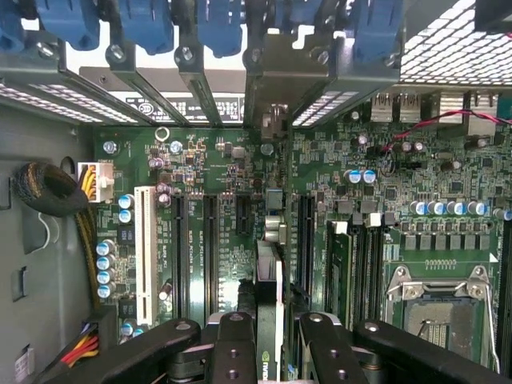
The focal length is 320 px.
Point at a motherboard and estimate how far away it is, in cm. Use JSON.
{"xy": [395, 232], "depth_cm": 21.2}
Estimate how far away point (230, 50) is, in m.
0.09
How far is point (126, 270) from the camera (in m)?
0.20
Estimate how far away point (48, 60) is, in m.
0.09
